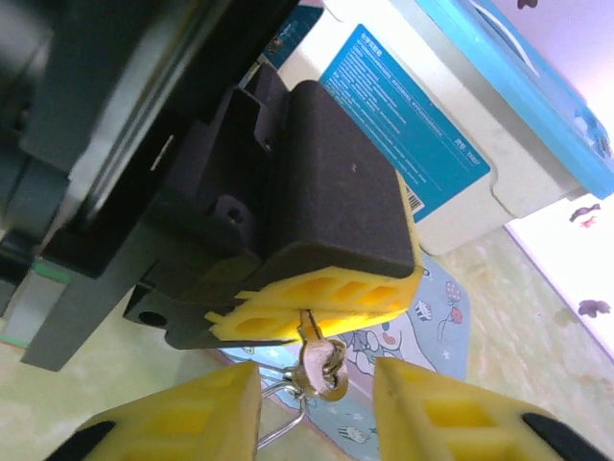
In the depth comparison of the key at 319,363 and the spot at pixel 434,325, the closer one is the key at 319,363.
The spot at pixel 444,420 appears at a camera distance of 7.2 cm.
The spot at pixel 543,47 lies at a distance from the key at 319,363 of about 59.2 cm.
From the lens, the spot at pixel 485,206 is about 35.3 cm away.
Comparing the spot at pixel 543,47 with the spot at pixel 367,81, the object at greater depth is the spot at pixel 543,47.
